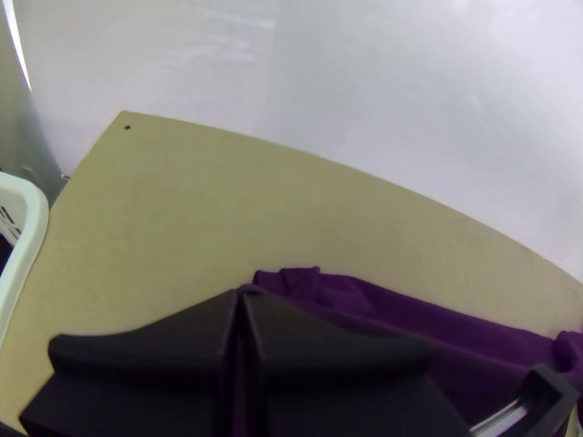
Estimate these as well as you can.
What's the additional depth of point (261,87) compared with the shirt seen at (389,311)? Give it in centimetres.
14.2 centimeters.

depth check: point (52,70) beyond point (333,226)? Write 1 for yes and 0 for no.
1

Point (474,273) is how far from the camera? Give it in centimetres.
26.6 centimeters.

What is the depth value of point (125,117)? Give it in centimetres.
25.0 centimeters.

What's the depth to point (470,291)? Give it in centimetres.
25.0 centimeters.

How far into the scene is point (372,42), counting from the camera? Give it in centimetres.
27.7 centimeters.

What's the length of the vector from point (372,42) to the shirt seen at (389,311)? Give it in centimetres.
29.0 centimeters.

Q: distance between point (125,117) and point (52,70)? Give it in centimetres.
31.3 centimeters.

